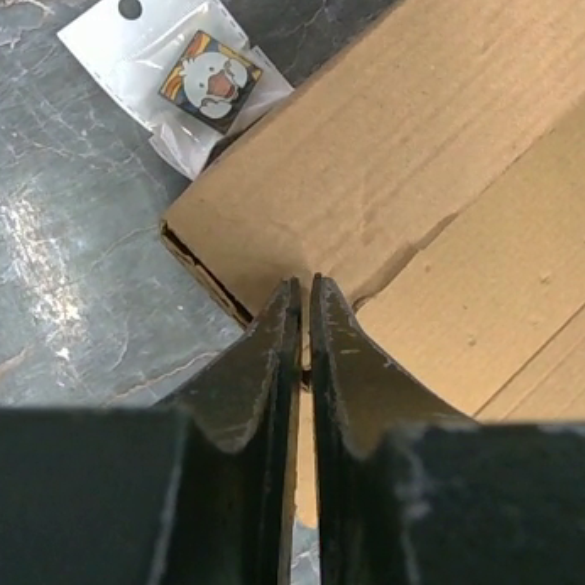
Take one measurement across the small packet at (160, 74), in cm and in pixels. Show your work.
Actual span ~ 4.8 cm
Edges: (123, 107), (229, 16)
Span in pixels = sqrt((229 - 123)**2 + (107 - 16)**2) = 140 px
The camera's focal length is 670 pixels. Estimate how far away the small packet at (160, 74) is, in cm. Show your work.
Depth = focal length * actual span / span in pixels = 670 * 4.8 / 140 = 23.0 cm
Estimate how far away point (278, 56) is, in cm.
23.6
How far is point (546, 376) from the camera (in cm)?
26.9
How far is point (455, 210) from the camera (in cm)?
16.2
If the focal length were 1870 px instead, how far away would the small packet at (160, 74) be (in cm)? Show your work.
Depth = focal length * actual span / span in pixels = 1870 * 4.8 / 140 = 64.1 cm
